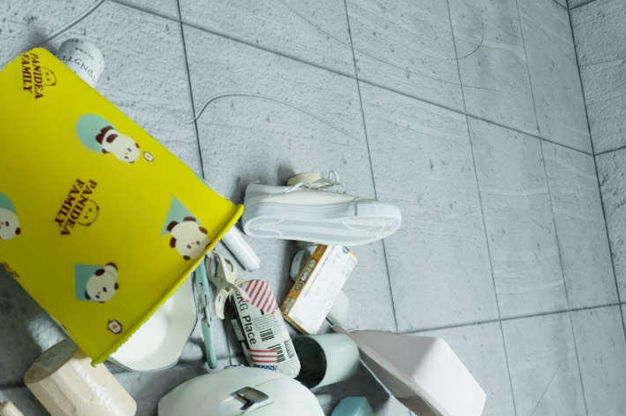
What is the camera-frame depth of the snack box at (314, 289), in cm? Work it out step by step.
Opposite edges: (342, 246), (296, 329)
True size across the line of sight ≈ 15.2 cm
Apparent size = √((342 − 296)² + (329 − 246)²) = 95 px
Focal length ≈ 810 px
Distance from the camera = focal length × true size / apparent size = 810 × 15.2 / 95 = 129.6 cm
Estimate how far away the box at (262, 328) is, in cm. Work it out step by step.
Opposite edges: (250, 279), (292, 378)
True size across the line of sight ≈ 15.4 cm
Apparent size = √((292 − 250)² + (378 − 279)²) = 108 px
Distance from the camera = focal length × true size / apparent size = 810 × 15.4 / 108 = 115.5 cm
